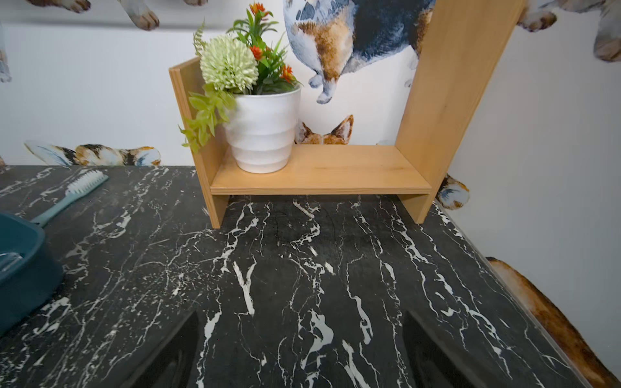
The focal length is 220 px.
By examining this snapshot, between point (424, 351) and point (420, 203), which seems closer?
point (424, 351)

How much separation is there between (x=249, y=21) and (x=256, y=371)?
16.00 inches

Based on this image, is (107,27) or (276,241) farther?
(107,27)

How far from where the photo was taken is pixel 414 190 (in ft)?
1.142

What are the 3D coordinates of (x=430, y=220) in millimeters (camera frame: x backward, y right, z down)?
(-398, 237, 41)

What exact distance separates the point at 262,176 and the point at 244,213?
0.086 meters

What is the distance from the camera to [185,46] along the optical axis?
1.410 ft

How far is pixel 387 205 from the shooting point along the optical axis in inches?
16.79

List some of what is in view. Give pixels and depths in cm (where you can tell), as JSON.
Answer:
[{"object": "box", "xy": [23, 269]}, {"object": "pale green brush", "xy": [71, 195], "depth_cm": 42.3}]

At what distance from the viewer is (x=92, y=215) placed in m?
0.388

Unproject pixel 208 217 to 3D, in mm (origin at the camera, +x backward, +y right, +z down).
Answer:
(-392, -168, 34)

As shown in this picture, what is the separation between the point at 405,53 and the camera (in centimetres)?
44.4

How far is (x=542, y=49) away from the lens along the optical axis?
0.273 meters

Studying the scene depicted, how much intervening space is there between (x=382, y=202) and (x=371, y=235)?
0.096 metres

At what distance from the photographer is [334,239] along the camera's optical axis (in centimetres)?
35.8

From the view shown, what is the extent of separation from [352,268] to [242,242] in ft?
0.570

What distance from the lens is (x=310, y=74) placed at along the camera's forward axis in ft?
1.519

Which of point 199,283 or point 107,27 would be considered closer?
point 199,283
